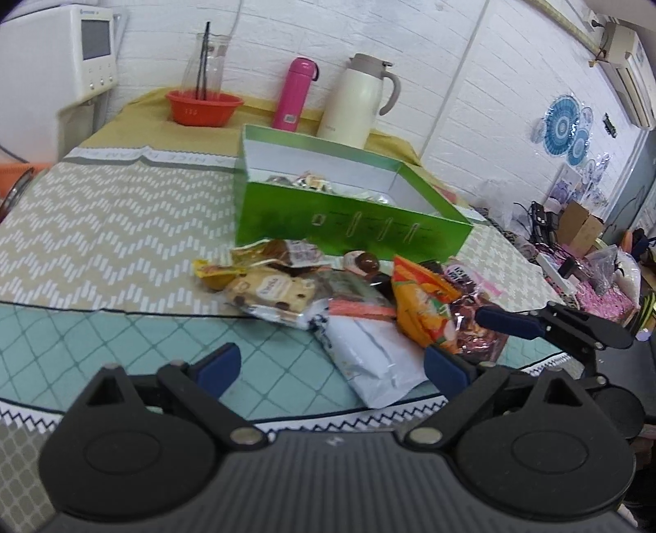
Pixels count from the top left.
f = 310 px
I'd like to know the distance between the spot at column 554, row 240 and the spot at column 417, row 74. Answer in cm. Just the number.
94.8
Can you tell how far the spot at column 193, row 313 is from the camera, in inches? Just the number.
8.0
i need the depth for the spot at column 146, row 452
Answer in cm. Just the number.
4.6
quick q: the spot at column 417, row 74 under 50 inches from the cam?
Yes
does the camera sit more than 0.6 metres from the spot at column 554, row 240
Yes
